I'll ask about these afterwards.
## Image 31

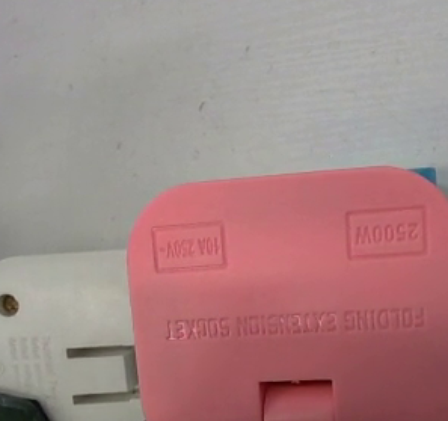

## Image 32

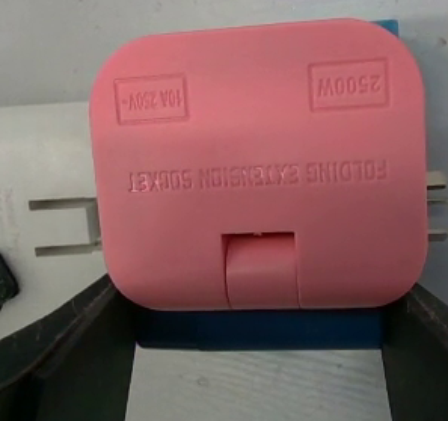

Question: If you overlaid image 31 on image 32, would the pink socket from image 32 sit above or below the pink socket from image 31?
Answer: Above

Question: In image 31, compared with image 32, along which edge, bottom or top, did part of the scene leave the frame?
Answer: Bottom

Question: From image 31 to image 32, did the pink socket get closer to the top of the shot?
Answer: Yes

